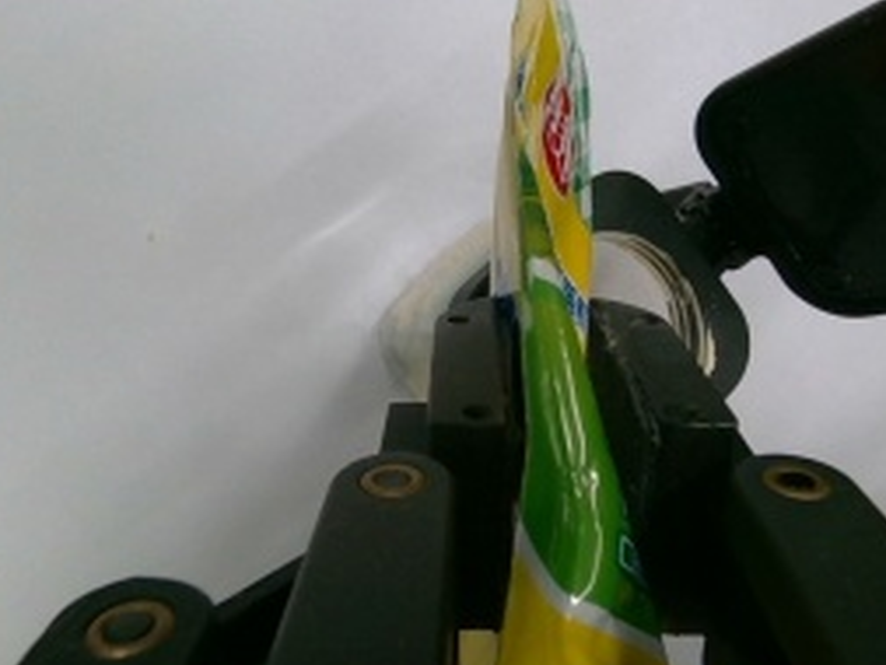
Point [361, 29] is 0mm above the table.
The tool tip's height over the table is 155mm.
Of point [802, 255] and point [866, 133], point [866, 133] is higher.
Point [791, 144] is 113mm above the table.
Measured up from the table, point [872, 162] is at 129mm.
